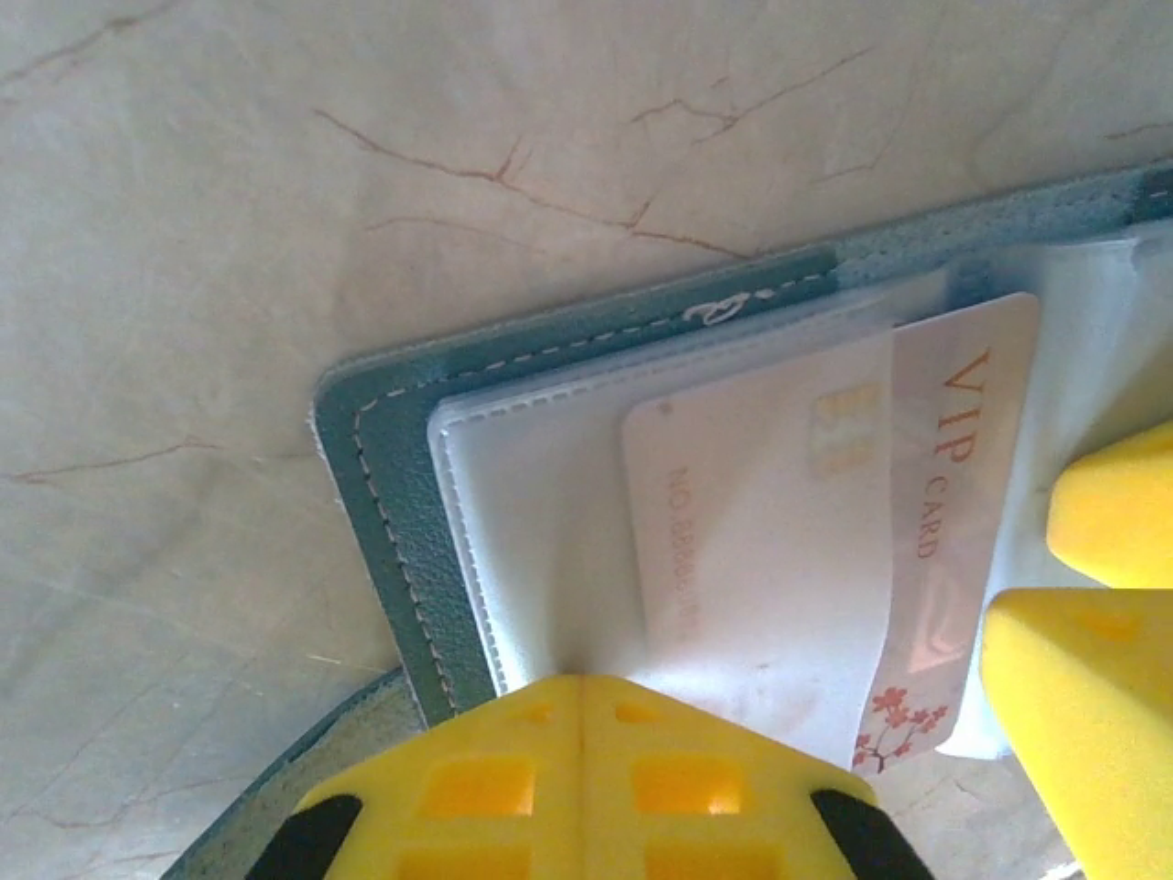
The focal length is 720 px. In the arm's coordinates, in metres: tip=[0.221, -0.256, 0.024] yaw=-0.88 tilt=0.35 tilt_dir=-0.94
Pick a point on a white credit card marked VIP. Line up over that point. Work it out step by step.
White credit card marked VIP: at (953, 477)
Where the gripper would land: (559, 667)
Error right in the image: about 0.052 m
Error up in the image: about 0.026 m
Image right, in the arm's axes = (cos(yaw), sin(yaw)) = (cos(-0.88), sin(-0.88)) = (0.637, -0.771)
Image up, in the arm's axes = (-sin(yaw), cos(yaw)) = (0.771, 0.637)
Move = error right * image right + error up * image up = 0.052 * (0.637, -0.771) + 0.026 * (0.771, 0.637) = (0.053, -0.024) m
Target = tip + move = (0.221, -0.256) + (0.053, -0.024) = (0.274, -0.280) m
Length of the move = sqrt(0.053^2 + (-0.024)^2) = 0.058 m
Lined up already (within 0.02 m)? 0.058 >= 0.02, so no
